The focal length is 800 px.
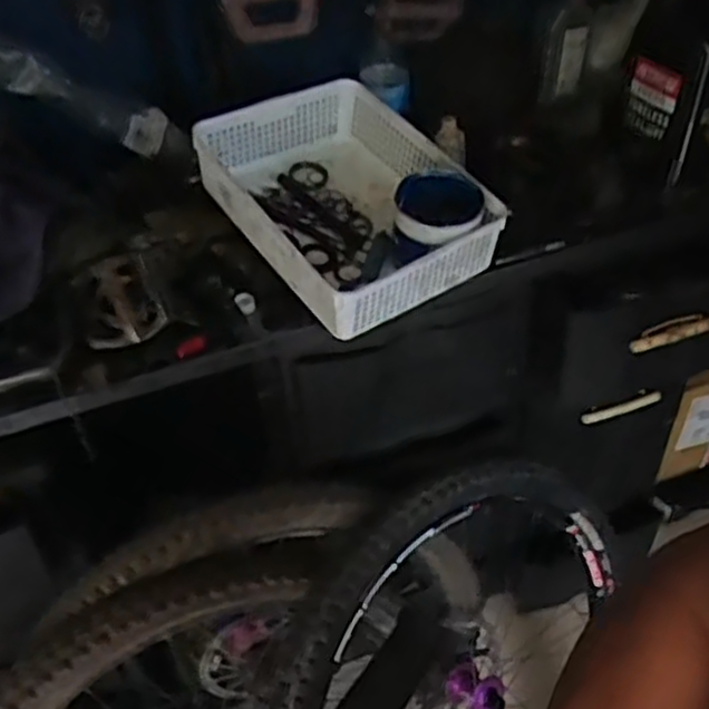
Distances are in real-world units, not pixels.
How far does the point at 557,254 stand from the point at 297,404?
383mm

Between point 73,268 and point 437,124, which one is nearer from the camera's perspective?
point 73,268

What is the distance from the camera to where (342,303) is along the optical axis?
0.84 m

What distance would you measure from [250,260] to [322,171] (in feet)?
0.60

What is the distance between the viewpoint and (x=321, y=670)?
0.94 m

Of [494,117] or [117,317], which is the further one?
[494,117]

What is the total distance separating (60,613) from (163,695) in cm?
28.9

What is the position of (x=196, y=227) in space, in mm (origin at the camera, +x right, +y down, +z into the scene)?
(-196, -157, 1029)

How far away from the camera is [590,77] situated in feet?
4.47

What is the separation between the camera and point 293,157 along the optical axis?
1.08 m

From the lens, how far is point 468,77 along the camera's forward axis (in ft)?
3.50

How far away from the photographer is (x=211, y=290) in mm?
974

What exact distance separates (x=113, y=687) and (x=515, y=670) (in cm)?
60.5

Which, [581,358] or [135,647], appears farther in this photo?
[581,358]

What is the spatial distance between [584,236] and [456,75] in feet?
0.91

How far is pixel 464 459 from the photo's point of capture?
1.19 m

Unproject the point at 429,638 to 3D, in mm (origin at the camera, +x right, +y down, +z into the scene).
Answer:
(45, 169, 465)

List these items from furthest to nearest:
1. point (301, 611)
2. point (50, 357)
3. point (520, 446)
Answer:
1. point (520, 446)
2. point (301, 611)
3. point (50, 357)

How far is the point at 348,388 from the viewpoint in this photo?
3.398 ft

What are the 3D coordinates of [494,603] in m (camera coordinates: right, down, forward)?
(0.279, 0.497, 1.552)

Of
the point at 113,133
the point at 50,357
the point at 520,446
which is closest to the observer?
the point at 50,357

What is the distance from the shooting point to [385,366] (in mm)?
1030

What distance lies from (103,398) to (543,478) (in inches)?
24.87
